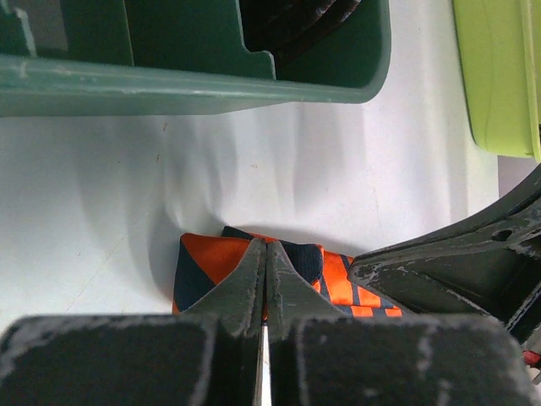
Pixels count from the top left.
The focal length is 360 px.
Between point (397, 277) and point (46, 163), which is further from where the shot was taken? Answer: point (397, 277)
Point (390, 165): more than 20 centimetres from the lens or not? (yes/no) Answer: yes
Answer this for the image: point (538, 229) closer to the camera than point (507, 203)? (yes/no) Answer: yes
